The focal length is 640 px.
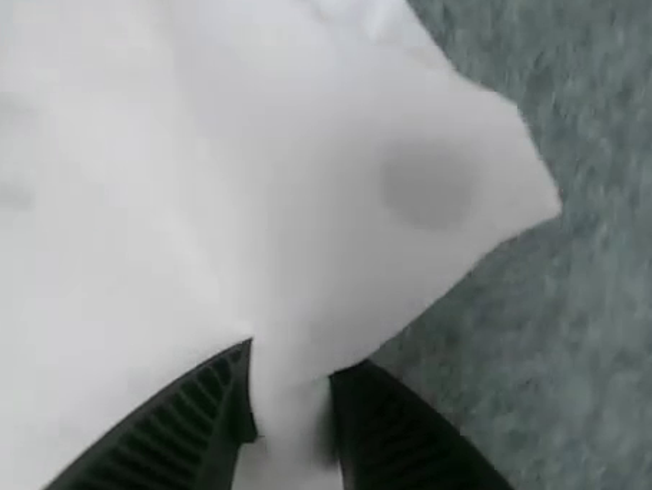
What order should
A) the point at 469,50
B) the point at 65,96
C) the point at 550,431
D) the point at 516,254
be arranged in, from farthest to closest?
the point at 550,431
the point at 516,254
the point at 469,50
the point at 65,96

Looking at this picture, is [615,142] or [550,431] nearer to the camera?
[615,142]

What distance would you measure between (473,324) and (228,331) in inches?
2.82

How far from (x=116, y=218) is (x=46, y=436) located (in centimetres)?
4.6

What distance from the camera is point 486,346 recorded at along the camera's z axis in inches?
7.03

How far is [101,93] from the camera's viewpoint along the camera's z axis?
0.12m

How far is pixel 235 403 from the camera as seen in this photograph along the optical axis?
0.369 ft

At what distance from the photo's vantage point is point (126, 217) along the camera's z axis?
126 mm

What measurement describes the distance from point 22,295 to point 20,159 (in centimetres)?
2.7

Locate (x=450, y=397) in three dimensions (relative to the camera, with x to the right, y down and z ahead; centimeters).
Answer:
(3.4, 4.2, 17.9)

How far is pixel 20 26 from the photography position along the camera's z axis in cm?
11.1

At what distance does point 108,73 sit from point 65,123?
0.040ft

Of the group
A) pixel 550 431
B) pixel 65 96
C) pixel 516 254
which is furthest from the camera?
pixel 550 431

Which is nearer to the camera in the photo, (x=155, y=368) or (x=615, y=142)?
(x=155, y=368)

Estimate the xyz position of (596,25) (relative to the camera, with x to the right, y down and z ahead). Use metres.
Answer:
(0.068, -0.055, 0.162)

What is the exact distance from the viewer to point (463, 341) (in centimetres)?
17.5

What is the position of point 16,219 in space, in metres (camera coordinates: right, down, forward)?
(-0.058, -0.005, 0.122)

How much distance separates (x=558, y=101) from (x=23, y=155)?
0.12 meters

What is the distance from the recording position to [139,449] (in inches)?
3.67

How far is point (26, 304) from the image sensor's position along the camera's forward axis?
12.6 cm

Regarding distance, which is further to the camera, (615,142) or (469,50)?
(615,142)

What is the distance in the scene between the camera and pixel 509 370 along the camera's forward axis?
0.603 ft
